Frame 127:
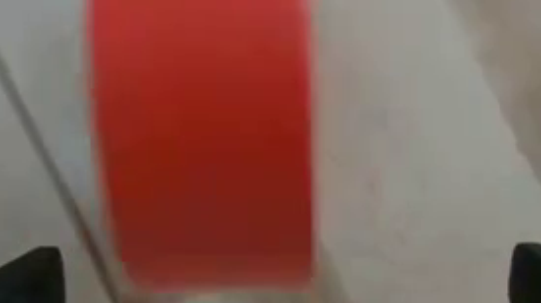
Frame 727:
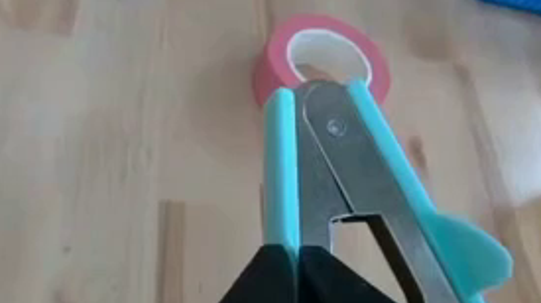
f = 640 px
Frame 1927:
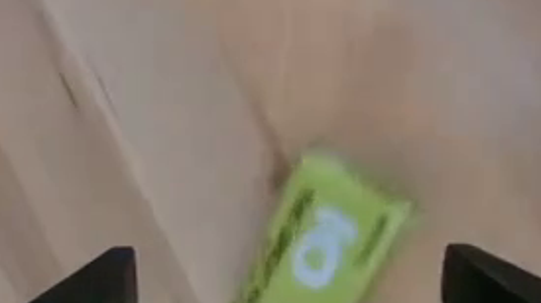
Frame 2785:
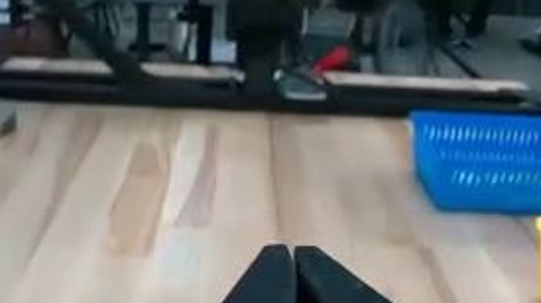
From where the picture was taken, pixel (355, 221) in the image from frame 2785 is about 54.7 centimetres away.
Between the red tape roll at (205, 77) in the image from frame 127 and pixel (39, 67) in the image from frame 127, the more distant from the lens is pixel (39, 67) in the image from frame 127.
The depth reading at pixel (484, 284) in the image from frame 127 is 13.0 centimetres.
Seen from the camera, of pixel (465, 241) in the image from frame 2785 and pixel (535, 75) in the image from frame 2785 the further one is pixel (535, 75) in the image from frame 2785.
